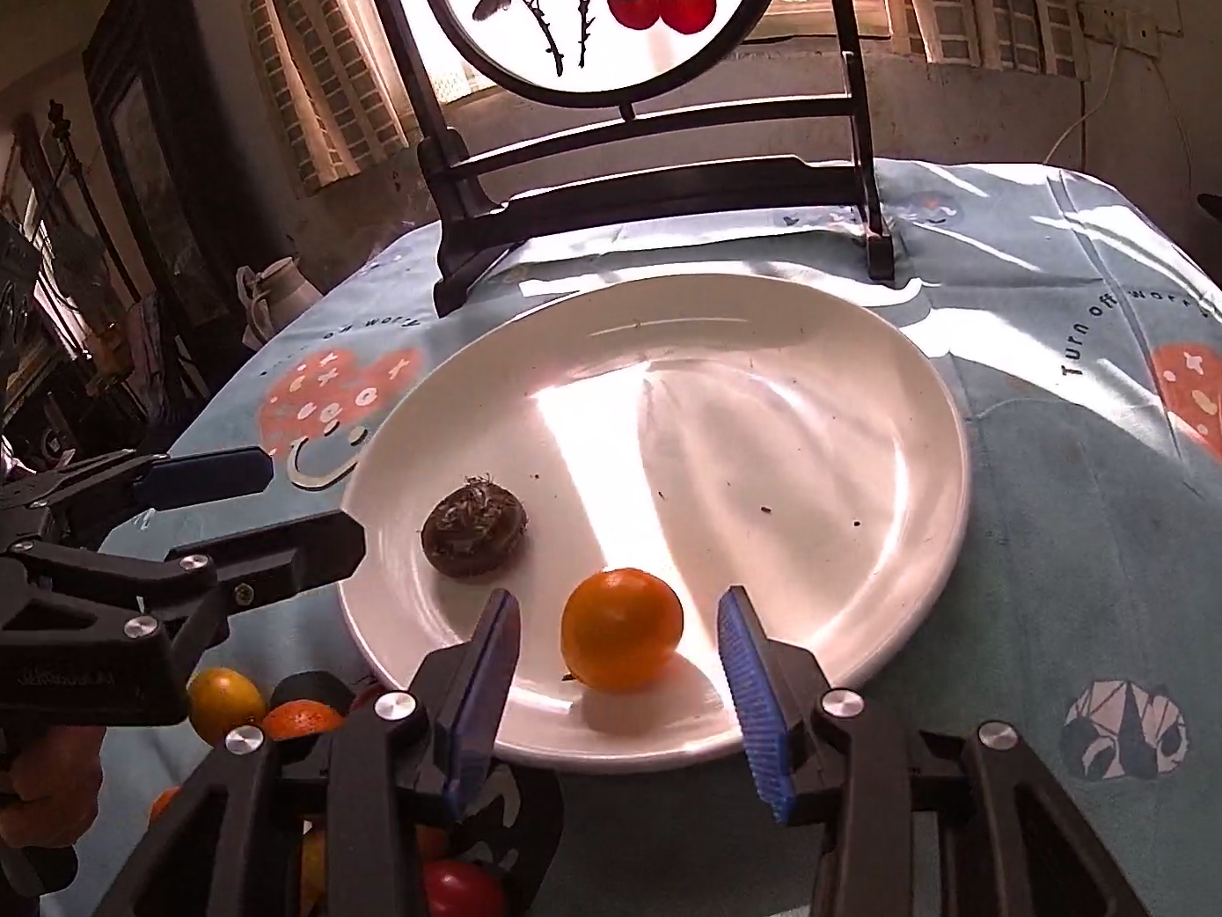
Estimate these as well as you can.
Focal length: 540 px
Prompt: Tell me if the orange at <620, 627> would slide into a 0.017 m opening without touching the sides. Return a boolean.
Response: false

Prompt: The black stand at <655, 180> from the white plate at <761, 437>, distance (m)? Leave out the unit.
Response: 0.264

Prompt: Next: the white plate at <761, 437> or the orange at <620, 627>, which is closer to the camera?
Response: orange

